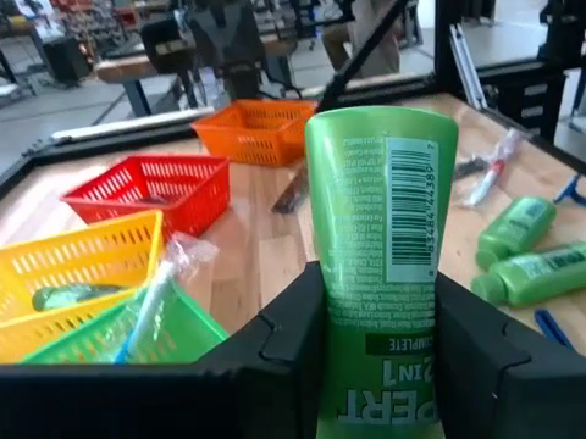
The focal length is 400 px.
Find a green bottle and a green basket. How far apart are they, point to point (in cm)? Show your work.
Green bottle: at (530, 278), depth ≈ 32.1 cm
Green basket: at (191, 334), depth ≈ 30.4 cm
Difference across the image ≈ 27.4 cm
Depth difference = 32.1 - 30.4 = 1.7 cm
Total distance = √(difference across the image² + depth difference²) = √(27.4² + 1.7²) = 27.5 cm
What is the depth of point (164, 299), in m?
0.305
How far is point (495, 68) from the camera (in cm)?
90.6
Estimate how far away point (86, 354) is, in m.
0.289
